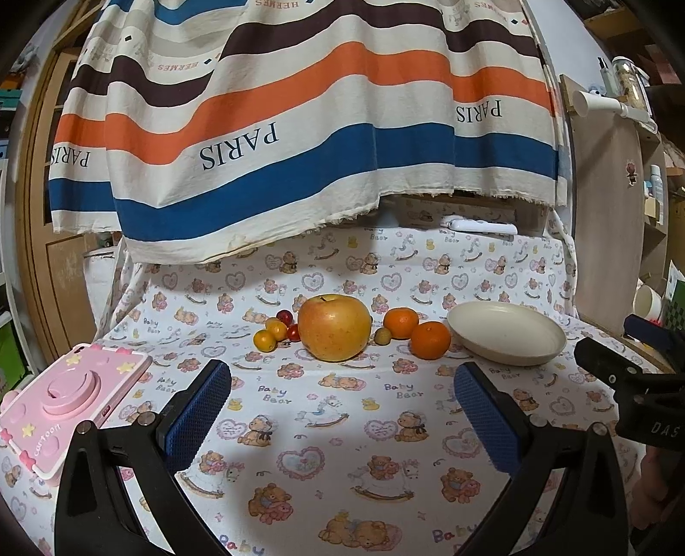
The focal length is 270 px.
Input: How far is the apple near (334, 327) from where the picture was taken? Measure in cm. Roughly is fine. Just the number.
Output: 28
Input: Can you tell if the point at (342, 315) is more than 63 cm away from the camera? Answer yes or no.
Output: no
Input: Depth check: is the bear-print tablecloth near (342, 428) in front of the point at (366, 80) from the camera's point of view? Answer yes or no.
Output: yes
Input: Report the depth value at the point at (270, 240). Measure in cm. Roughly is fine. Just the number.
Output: 35
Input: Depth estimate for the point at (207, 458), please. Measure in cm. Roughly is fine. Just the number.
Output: 15
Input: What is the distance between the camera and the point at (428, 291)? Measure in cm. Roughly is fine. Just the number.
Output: 45
